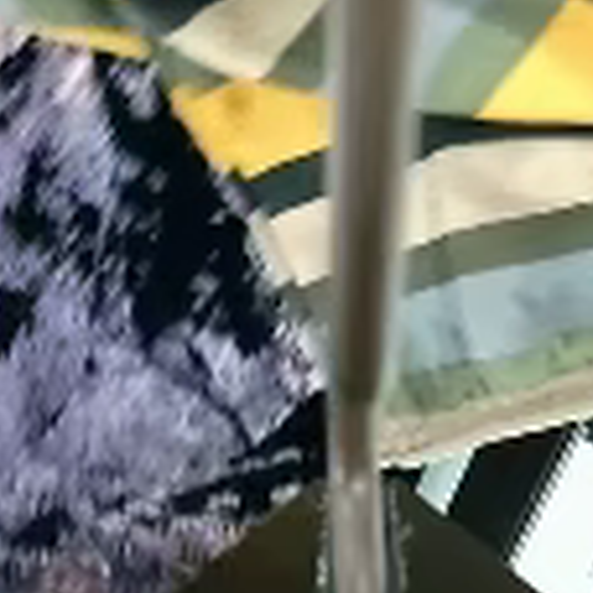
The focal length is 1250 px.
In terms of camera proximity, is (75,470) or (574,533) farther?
(574,533)

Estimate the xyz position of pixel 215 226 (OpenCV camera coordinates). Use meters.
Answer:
(-0.023, -0.020, 0.362)

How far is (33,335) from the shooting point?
38.2 cm

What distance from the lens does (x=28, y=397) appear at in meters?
0.389

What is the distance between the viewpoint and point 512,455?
0.382 meters

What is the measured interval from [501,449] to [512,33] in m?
0.141

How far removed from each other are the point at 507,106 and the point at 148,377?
0.144 metres

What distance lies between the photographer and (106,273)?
1.219 ft

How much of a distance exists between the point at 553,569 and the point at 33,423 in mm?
168

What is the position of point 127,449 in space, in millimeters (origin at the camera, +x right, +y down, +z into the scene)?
(-53, 48, 389)

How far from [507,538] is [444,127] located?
0.146m

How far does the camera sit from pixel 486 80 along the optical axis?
0.295m

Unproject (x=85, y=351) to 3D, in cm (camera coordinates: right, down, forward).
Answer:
(-6.4, 1.7, 38.1)

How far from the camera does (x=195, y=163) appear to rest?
358 mm

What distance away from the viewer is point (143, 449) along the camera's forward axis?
1.273 feet

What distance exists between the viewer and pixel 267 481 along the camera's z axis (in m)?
0.380

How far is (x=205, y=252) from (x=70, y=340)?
0.052 m

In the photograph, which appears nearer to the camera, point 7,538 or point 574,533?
point 7,538

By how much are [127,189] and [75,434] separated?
0.268ft

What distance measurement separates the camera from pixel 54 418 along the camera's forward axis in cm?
39.0
